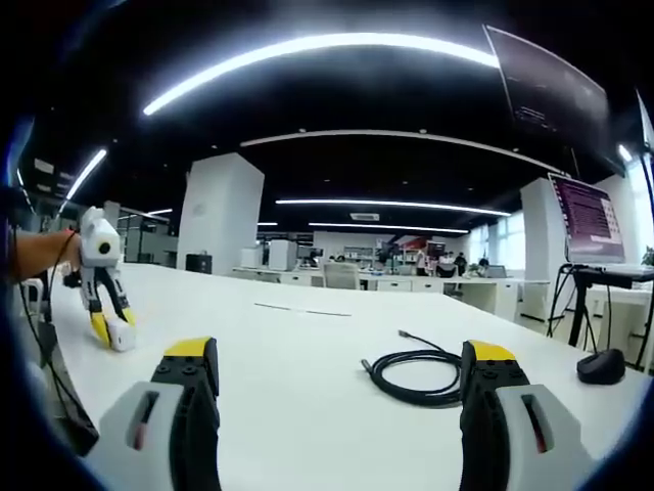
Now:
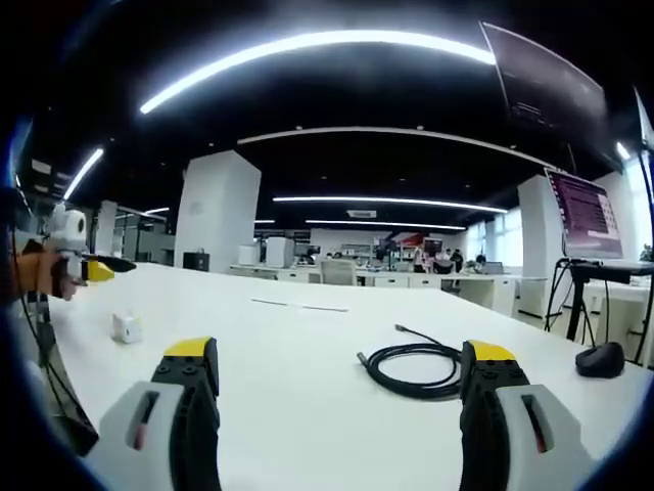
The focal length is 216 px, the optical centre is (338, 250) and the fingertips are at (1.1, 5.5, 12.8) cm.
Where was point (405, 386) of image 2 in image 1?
[408, 393]
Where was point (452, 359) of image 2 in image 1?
[455, 365]
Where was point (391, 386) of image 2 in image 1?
[395, 392]
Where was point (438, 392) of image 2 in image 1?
[442, 399]
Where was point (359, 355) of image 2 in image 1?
[363, 362]
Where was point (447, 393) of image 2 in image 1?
[450, 400]
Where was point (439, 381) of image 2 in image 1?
[443, 388]
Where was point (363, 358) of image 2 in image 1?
[367, 365]
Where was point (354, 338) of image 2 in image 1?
[356, 342]
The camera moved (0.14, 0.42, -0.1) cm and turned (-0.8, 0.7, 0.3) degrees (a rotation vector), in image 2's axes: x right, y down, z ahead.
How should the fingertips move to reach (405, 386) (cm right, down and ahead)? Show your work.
Match in image 1: (408, 393)
Lens distortion: too large to triangulate
Depth ≈ 18.2 cm
Right of the camera ≈ 6.9 cm
Down from the camera ≈ 13.9 cm
Offset = (right, down, depth) - fingertips = (6.9, 13.9, 18.2) - (1.1, 5.5, 12.8) = (5.8, 8.4, 5.4) cm
Would closing now pinch that exact spot? no
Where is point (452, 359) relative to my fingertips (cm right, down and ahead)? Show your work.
Match in image 1: (455, 365)
Lens distortion: too large to triangulate
Depth ≈ 24.6 cm
Right of the camera ≈ 16.2 cm
Down from the camera ≈ 15.4 cm
Offset = (right, down, depth) - fingertips = (16.2, 15.4, 24.6) - (1.1, 5.5, 12.8) = (15.1, 9.9, 11.8) cm
Would closing now pinch that exact spot? no
